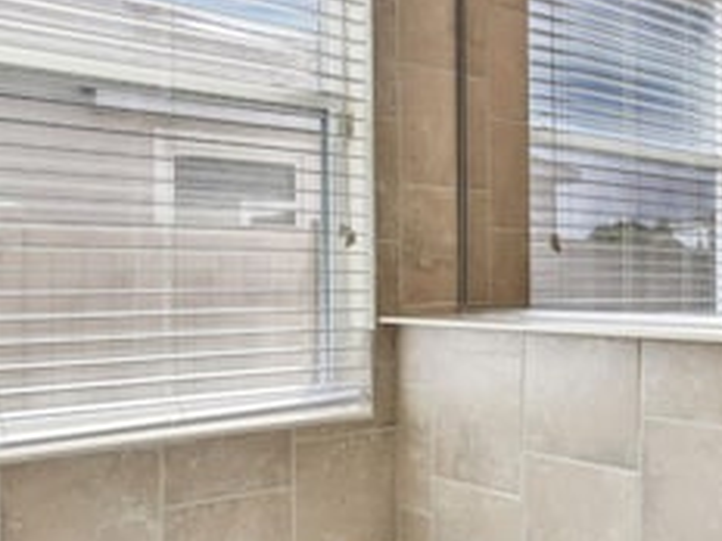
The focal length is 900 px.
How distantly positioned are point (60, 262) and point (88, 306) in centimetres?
9

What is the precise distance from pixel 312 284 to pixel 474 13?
798 mm

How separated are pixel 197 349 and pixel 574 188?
963mm

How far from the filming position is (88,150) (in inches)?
67.3

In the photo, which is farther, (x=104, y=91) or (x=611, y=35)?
(x=611, y=35)

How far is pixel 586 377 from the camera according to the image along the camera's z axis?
164 cm

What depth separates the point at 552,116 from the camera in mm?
2176

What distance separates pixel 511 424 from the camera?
1795 millimetres

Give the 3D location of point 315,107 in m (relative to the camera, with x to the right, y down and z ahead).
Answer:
(-0.09, -0.36, 1.99)

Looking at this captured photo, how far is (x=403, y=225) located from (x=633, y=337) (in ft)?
2.32

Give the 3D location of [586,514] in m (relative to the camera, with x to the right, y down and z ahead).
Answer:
(0.43, 0.46, 1.63)

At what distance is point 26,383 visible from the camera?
64.8 inches

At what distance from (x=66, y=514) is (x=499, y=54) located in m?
1.42

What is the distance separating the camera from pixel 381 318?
2.05 m

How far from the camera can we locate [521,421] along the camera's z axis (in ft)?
5.82

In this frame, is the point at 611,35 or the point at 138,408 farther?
the point at 611,35

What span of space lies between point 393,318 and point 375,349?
8cm

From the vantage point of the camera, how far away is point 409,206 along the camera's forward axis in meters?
2.11

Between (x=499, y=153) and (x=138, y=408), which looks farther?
(x=499, y=153)

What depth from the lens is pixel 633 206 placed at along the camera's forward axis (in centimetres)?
205

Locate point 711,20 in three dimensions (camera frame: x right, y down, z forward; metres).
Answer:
(0.87, -0.61, 2.14)
